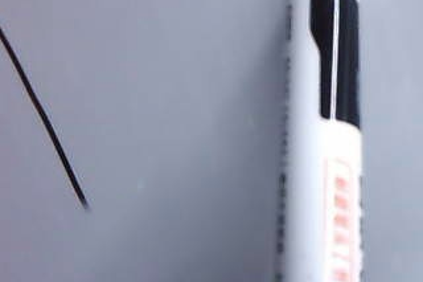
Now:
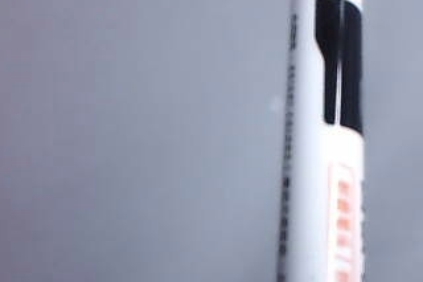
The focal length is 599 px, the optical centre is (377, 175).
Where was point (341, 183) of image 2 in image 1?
moved
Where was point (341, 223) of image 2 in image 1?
moved
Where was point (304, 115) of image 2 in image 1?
moved
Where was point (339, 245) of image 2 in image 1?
moved
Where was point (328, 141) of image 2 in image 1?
moved
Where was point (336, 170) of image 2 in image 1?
moved
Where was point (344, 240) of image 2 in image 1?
moved
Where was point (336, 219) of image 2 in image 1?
moved
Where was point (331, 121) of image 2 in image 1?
moved
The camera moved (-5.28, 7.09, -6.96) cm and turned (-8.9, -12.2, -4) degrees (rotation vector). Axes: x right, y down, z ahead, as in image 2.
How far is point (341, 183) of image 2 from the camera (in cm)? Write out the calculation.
Match in image 1: it moved, so can't triangulate
Depth by eye ≈ 10.1 cm
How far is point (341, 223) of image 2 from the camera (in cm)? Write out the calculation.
Match in image 1: it moved, so can't triangulate
Depth by eye ≈ 9.8 cm
